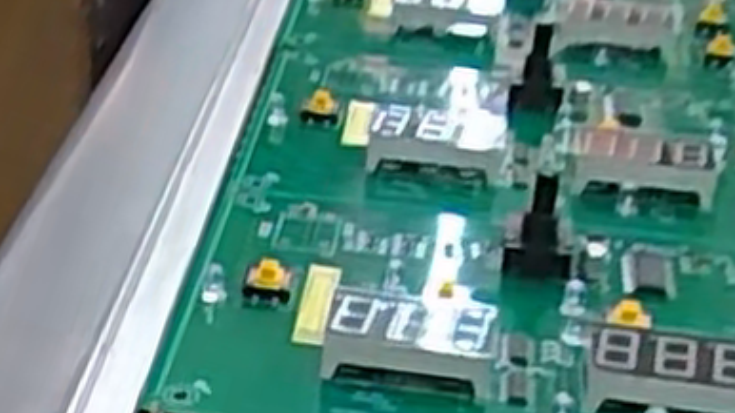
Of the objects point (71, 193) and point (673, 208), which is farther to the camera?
point (71, 193)

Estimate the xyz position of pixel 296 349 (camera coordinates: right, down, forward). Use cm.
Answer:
(-1.7, 3.4, 33.5)

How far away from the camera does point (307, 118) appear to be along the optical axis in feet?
1.454

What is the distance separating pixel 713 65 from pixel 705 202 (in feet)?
0.348

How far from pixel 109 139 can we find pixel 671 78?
0.270 metres

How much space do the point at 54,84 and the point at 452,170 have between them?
0.370m

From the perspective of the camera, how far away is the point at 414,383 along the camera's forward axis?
32.3 centimetres

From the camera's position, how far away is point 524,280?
369mm

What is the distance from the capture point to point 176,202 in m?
0.377

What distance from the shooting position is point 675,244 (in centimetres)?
38.9

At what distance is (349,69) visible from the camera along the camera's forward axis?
0.482 metres

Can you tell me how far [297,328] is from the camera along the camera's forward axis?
13.45 inches

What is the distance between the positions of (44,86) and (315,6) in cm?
24.4

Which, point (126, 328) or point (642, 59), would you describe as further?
point (642, 59)

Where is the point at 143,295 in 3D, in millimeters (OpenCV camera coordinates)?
(-55, 22, 344)

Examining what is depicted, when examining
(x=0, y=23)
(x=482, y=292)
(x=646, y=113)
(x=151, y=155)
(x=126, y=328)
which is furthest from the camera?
(x=0, y=23)

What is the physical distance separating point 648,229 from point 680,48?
140 millimetres

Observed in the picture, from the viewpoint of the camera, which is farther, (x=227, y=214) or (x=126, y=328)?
(x=227, y=214)

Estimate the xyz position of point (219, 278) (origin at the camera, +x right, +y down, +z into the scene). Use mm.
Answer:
(-37, 18, 350)

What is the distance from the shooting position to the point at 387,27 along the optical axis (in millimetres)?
522

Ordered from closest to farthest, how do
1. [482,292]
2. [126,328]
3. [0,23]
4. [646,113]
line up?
[126,328], [482,292], [646,113], [0,23]

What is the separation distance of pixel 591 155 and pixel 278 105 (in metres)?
0.096

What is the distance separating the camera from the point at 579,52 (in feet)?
1.658
